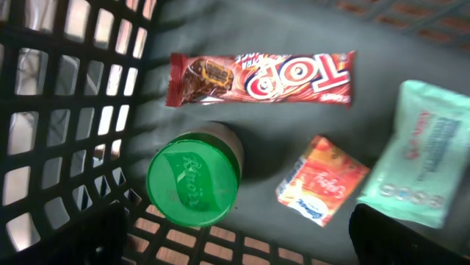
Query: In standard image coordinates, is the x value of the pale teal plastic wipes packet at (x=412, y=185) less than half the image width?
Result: no
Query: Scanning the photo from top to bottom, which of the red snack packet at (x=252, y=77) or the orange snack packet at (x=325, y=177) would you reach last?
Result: the orange snack packet
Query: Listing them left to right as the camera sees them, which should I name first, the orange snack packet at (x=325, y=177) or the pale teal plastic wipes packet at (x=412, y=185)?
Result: the orange snack packet
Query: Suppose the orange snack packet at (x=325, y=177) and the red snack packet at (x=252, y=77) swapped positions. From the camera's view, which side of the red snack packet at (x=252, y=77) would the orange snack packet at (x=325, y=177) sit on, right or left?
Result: left
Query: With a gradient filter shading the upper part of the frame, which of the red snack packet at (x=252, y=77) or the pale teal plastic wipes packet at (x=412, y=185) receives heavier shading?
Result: the red snack packet
